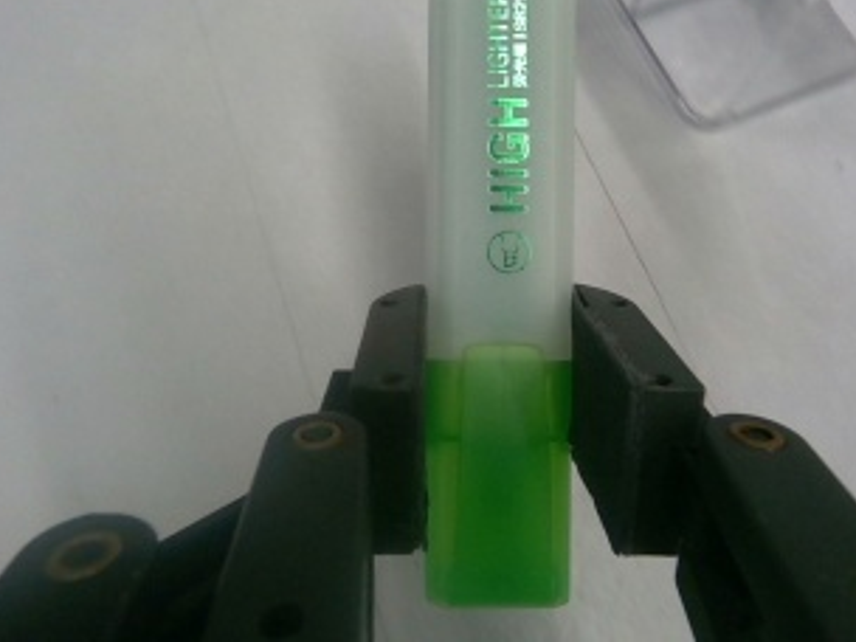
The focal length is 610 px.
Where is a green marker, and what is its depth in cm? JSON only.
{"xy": [499, 46], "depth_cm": 8.4}
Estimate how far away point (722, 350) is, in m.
0.154
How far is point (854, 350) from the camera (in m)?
0.153
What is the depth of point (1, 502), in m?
0.146
